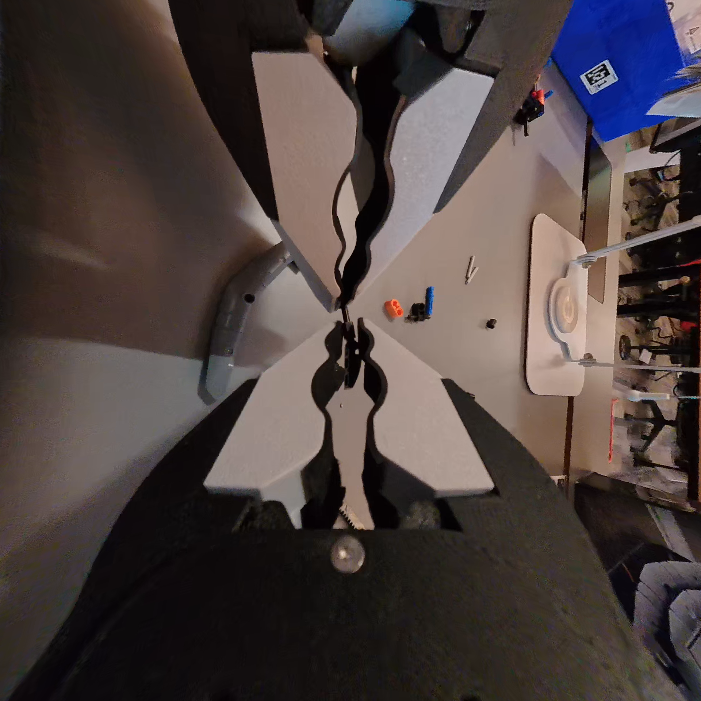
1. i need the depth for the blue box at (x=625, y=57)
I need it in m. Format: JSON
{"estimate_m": 0.369}
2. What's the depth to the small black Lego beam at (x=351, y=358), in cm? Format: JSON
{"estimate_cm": 13.7}
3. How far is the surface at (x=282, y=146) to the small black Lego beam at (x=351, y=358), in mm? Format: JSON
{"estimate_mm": 84}
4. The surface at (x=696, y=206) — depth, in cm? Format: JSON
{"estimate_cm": 130.3}
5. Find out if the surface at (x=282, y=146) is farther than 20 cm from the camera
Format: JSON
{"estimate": false}
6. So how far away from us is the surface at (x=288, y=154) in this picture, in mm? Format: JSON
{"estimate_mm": 82}
